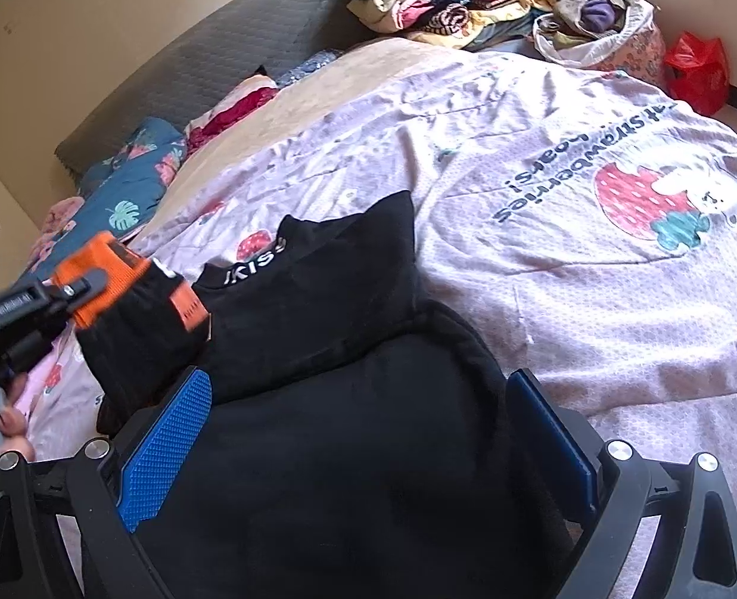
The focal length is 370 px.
the spot at pixel (125, 84) vs the spot at pixel (617, 382) nearer ... The spot at pixel (617, 382).
the spot at pixel (565, 213) vs the spot at pixel (391, 532) nearer ... The spot at pixel (391, 532).
dist the spot at pixel (565, 213) to the spot at pixel (571, 363) ... 5.5 inches.
farther item, the spot at pixel (395, 549) vs the spot at pixel (54, 335) ... The spot at pixel (54, 335).
